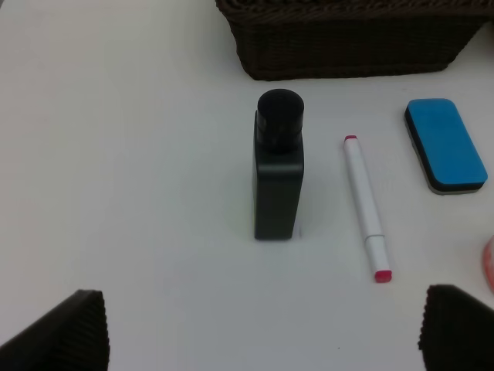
Query: To grasp the marker, what opening width is needed in millimeters? Tell me briefly.
Result: 17 millimeters or so.
Query: Which of the eraser and the pump bottle is the camera farther from? Tell me briefly.
Result: The eraser, by depth.
Query: Find the depth of the marker. Report lengths in millimeters. Answer in a sentence.
Result: I'd estimate 422 millimeters.
